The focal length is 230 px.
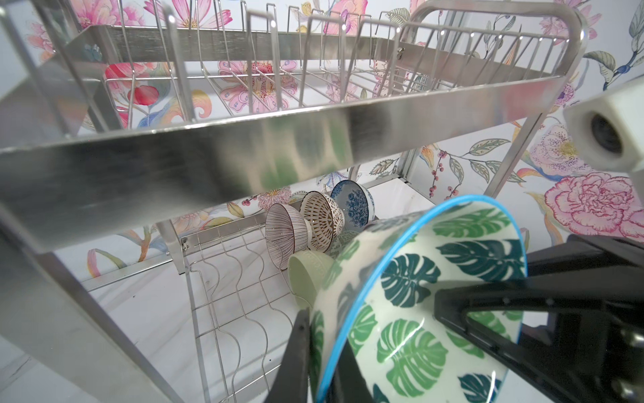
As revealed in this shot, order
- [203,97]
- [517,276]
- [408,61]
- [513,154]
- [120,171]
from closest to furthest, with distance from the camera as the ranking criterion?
[120,171], [517,276], [513,154], [408,61], [203,97]

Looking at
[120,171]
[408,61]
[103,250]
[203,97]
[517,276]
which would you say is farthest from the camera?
[103,250]

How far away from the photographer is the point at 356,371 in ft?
0.208

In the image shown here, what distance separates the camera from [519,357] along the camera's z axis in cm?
11.0

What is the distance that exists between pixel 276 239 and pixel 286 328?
14.8 centimetres

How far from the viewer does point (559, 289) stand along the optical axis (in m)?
0.098

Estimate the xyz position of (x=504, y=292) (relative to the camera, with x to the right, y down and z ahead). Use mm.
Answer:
(90, 43, 109)

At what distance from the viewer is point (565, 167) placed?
46.5 centimetres

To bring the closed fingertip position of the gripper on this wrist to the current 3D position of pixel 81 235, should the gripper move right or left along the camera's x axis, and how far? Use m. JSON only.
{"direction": "left", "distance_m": 0.068}

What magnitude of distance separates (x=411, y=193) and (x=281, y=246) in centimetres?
43.9

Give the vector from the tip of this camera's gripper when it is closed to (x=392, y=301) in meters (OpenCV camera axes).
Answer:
(0.045, 0.008, 0.042)

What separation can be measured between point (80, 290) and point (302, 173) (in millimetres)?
90

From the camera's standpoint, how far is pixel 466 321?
12.2cm

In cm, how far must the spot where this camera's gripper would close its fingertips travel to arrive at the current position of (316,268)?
20.2

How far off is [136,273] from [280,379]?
19.61 inches

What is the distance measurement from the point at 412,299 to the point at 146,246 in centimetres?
51.7

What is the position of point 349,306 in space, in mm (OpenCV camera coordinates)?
(9, 30, 66)

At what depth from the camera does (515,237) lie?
10.7 centimetres

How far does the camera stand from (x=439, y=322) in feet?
0.448

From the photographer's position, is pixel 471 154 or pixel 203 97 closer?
pixel 203 97

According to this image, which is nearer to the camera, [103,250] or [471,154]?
[103,250]

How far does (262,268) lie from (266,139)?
39.9cm

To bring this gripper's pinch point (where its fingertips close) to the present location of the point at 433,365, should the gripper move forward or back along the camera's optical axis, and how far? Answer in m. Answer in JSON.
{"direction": "forward", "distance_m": 0.035}

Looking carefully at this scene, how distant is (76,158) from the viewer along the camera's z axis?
0.185ft

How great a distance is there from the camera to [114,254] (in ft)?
1.414

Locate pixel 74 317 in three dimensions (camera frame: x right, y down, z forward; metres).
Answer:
(-0.087, 0.041, 0.081)

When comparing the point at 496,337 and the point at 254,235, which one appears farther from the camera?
the point at 254,235
